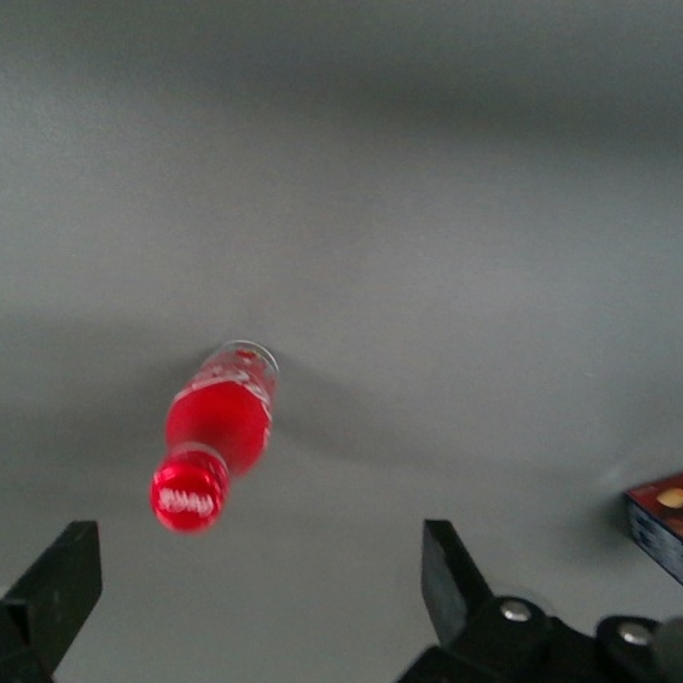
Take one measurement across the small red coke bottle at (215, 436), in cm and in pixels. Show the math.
True size ≈ 4.6 cm
Opposite edges: (165, 425), (263, 448)
Size in pixels = √((263 − 165)² + (448 − 425)²) = 101 px
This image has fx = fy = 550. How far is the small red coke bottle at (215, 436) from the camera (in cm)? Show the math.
Distance from the camera = focal length × true size ÷ size in pixels = 550 × 4.6 ÷ 101 = 25.0 cm
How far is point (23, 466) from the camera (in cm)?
38.7
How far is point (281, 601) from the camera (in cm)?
40.8
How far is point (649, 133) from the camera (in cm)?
34.9
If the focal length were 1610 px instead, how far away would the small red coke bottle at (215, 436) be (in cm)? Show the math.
Distance from the camera = focal length × true size ÷ size in pixels = 1610 × 4.6 ÷ 101 = 73.3 cm
